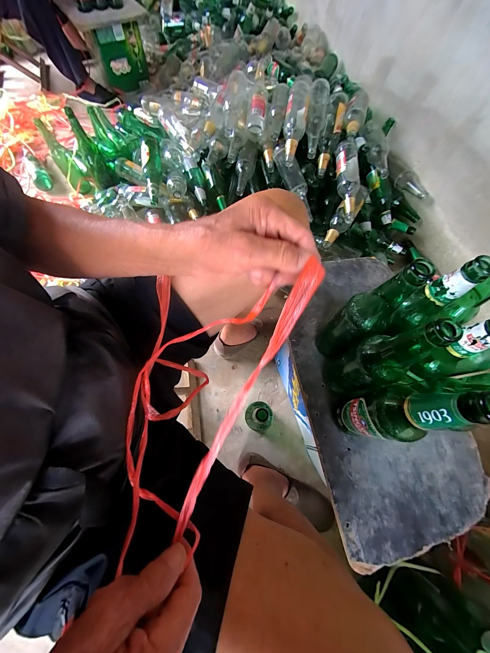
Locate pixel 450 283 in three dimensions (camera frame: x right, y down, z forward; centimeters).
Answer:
(25.2, -5.3, 29.7)

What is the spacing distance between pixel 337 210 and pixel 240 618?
0.99m

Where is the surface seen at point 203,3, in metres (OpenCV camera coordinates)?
(-0.259, -2.035, 1.526)

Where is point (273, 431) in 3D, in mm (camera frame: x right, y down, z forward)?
(85, 314, 720)

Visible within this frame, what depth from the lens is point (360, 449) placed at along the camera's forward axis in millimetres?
434

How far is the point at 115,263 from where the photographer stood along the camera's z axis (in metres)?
0.27

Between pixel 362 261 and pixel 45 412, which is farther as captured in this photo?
pixel 362 261

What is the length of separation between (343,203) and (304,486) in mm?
886

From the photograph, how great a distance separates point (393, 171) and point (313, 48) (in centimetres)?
78.8

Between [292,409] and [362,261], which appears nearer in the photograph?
[362,261]

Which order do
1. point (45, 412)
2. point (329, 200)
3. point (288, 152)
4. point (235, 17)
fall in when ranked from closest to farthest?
point (45, 412) < point (288, 152) < point (329, 200) < point (235, 17)

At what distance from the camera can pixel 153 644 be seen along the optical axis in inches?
6.38

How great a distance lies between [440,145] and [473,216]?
287mm

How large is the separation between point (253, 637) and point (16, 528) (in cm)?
23.2

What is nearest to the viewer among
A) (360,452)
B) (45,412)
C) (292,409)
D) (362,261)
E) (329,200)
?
(45,412)

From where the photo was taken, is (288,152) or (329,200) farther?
(329,200)

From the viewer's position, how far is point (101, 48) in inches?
54.59

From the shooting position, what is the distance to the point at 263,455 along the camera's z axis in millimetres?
692

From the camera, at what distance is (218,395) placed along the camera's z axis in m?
0.75

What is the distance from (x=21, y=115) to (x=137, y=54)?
75.2cm

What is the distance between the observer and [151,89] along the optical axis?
1454 mm

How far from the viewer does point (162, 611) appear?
0.18 meters

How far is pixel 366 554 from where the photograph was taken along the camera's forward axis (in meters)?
0.38
